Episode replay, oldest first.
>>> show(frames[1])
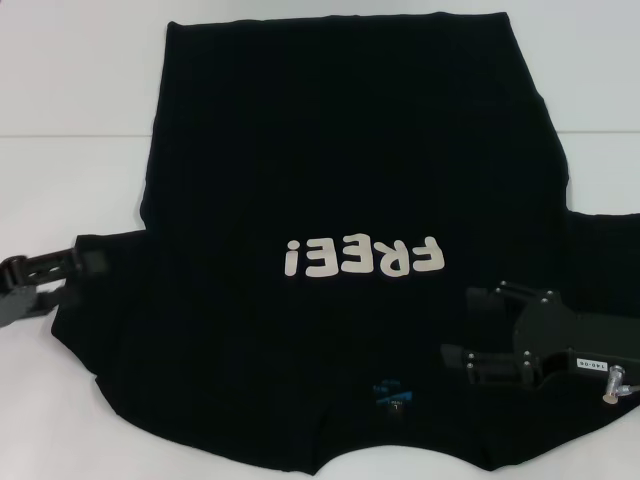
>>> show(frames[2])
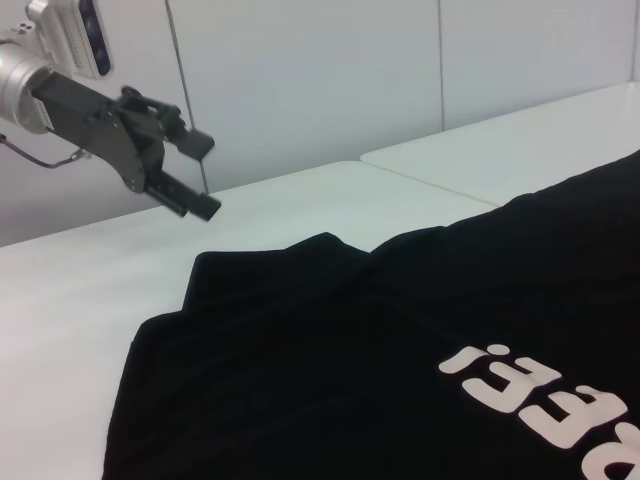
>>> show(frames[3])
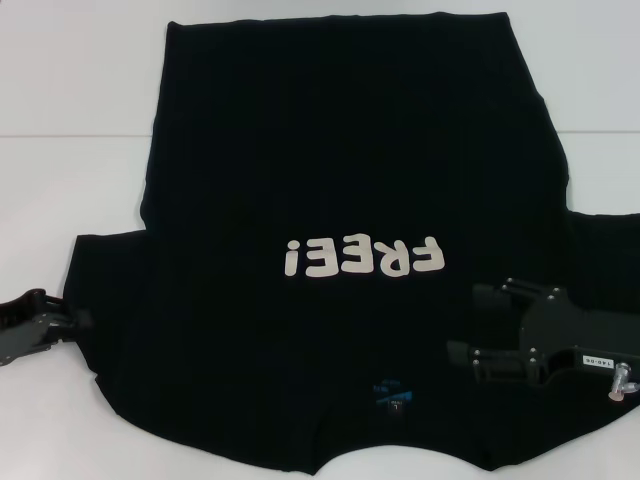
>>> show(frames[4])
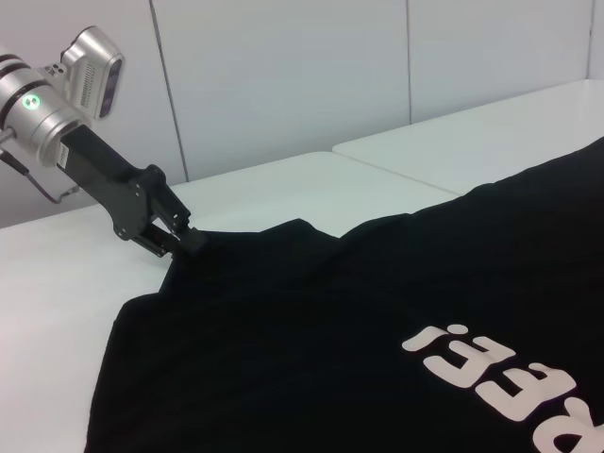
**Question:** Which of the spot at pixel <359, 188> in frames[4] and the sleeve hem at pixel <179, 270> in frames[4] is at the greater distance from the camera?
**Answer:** The spot at pixel <359, 188> in frames[4]

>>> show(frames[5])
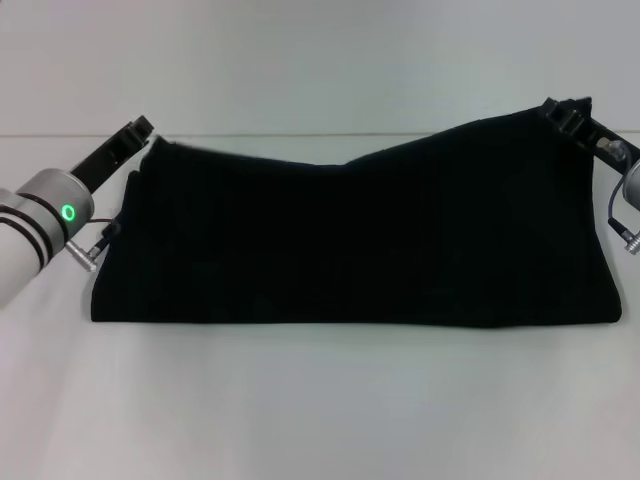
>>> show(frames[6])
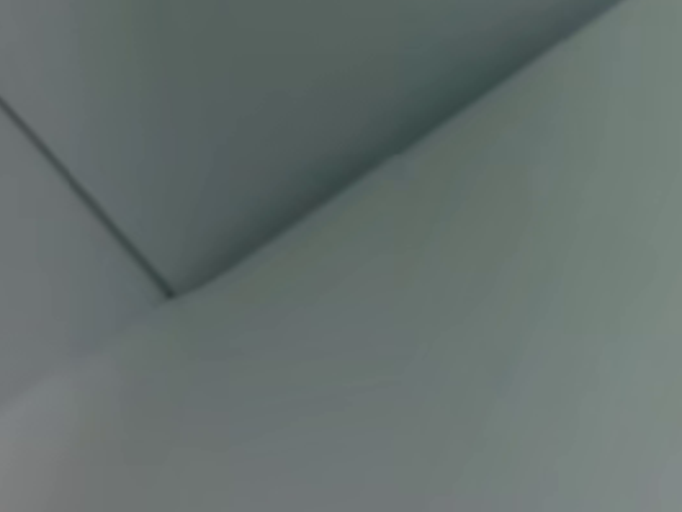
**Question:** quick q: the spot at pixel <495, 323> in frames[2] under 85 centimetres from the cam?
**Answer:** Yes

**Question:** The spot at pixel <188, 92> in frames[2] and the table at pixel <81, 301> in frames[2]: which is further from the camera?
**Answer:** The spot at pixel <188, 92> in frames[2]

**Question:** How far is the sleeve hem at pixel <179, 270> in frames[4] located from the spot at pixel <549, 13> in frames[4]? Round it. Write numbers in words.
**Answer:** Eighty-seven centimetres

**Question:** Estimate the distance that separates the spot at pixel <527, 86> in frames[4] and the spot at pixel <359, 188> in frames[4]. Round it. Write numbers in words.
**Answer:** Fifty-five centimetres

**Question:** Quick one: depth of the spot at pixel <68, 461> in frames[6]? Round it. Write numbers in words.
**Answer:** Eighty-five centimetres

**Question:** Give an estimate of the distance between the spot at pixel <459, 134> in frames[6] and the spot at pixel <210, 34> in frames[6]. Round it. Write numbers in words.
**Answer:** Fifteen centimetres

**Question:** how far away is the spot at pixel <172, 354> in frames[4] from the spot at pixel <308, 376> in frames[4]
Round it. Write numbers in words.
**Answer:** Ten centimetres

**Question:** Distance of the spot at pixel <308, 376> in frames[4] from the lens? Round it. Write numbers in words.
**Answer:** Thirty-six centimetres

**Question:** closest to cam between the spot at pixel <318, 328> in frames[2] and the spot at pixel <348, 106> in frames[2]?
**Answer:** The spot at pixel <318, 328> in frames[2]

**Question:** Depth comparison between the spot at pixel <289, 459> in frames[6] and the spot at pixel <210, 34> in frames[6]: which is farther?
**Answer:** The spot at pixel <210, 34> in frames[6]

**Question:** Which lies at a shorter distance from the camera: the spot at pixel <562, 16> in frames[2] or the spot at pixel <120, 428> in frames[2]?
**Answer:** The spot at pixel <120, 428> in frames[2]

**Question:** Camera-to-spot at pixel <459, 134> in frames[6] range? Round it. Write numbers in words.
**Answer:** Eighty-three centimetres

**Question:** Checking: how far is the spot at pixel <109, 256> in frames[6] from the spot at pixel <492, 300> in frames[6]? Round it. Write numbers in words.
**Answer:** Thirty-five centimetres

